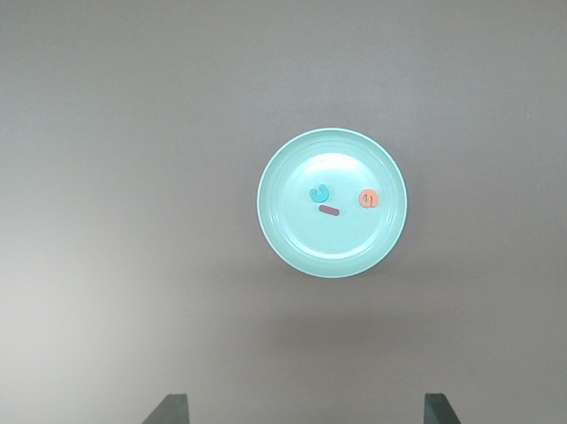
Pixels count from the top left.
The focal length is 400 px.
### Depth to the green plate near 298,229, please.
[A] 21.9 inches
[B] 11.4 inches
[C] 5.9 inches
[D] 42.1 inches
[A] 21.9 inches

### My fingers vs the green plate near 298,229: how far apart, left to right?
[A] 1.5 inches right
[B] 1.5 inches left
[B] 1.5 inches left

